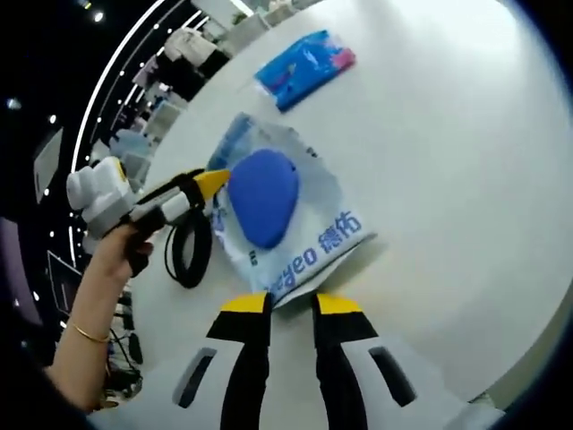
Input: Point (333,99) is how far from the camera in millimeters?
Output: That's 174 millimetres.
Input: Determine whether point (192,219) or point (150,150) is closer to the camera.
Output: That would be point (192,219).
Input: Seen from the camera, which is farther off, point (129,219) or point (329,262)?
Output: My answer is point (129,219).
